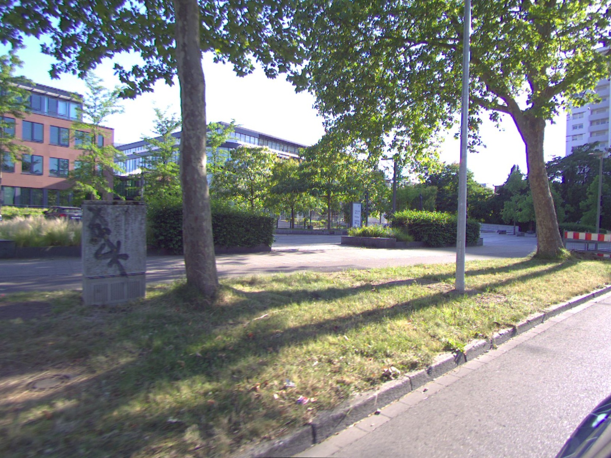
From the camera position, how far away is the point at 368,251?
46.7 ft

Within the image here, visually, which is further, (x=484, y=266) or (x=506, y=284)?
(x=484, y=266)

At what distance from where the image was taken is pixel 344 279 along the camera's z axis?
24.8 ft

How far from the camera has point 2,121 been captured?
82.8 ft

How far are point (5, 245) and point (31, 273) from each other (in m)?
2.98

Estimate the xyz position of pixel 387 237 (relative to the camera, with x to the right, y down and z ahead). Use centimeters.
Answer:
(372, 37, 1728)

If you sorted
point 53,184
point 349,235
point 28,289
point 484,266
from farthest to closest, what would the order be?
1. point 53,184
2. point 349,235
3. point 484,266
4. point 28,289

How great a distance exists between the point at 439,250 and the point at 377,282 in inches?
373

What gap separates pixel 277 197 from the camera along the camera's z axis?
30.3 metres

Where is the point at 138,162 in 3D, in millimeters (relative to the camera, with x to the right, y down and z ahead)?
(-14562, -5617, 32741)

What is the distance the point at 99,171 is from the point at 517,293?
31853 millimetres

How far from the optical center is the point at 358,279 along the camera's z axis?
7.77 meters

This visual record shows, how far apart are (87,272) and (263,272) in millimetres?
3863

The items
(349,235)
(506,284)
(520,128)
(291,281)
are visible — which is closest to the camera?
(291,281)

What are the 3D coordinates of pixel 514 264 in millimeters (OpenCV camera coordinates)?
(6067, 990, 11173)

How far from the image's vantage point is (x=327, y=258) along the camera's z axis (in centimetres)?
1143

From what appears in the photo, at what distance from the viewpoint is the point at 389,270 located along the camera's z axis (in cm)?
914

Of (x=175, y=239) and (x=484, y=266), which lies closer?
(x=484, y=266)

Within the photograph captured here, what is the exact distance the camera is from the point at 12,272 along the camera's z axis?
24.0 feet

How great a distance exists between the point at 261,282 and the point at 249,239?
20.8ft

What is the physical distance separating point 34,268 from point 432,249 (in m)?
13.6

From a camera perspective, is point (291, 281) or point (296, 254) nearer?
point (291, 281)

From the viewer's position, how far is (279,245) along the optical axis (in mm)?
15569
